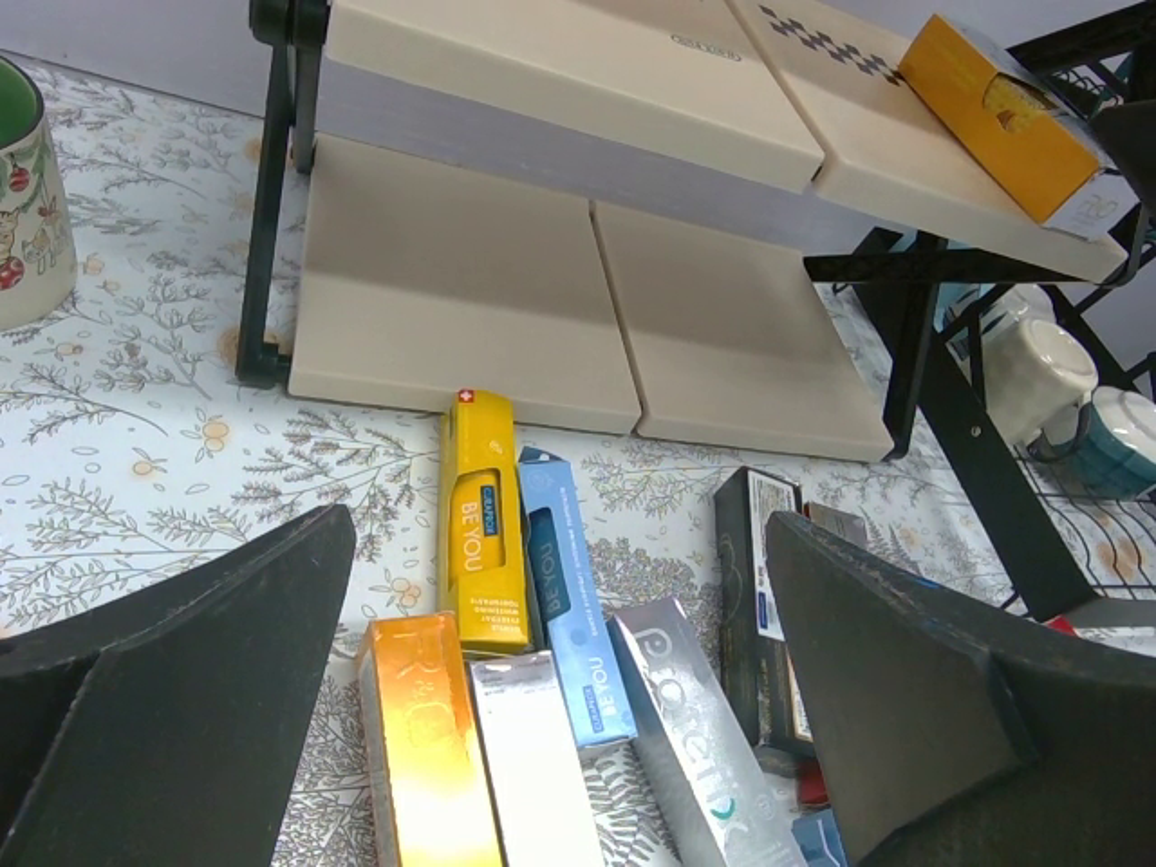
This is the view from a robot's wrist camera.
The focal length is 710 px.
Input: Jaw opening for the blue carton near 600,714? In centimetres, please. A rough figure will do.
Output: About 3 centimetres across.
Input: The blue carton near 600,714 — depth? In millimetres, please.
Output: The camera is 342 millimetres from the blue carton near 600,714.
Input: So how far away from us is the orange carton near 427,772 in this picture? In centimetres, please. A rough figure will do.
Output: Estimated at 29 centimetres.
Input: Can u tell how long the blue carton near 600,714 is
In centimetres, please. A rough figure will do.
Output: Best guess, 17 centimetres.
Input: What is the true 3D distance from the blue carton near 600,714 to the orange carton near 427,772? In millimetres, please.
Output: Around 90 millimetres.
